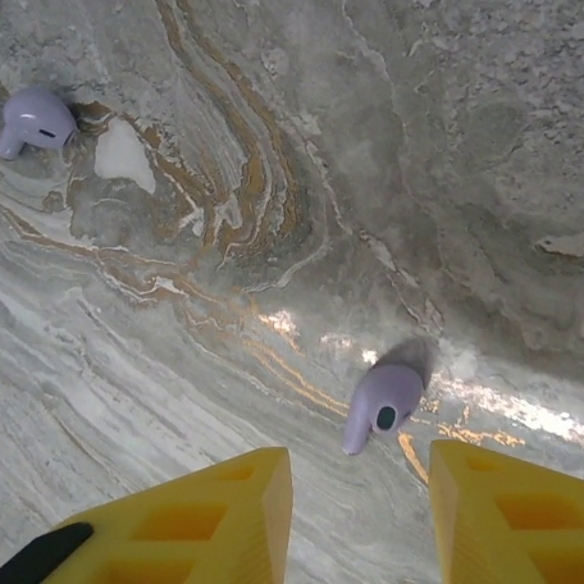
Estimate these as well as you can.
Query: What width must the gripper clear to close on the lilac earbud at [40, 122]? I need it in centimeters. Round it. Reply in plain English.
Result: The lilac earbud at [40, 122] is approximately 2 centimetres in width.
Query: How far from the camera would you say the white fleck at [119, 151] is? I need it in centimeters. Round it. Reply in plain English.
Result: The camera depth at the white fleck at [119, 151] is 14 centimetres.
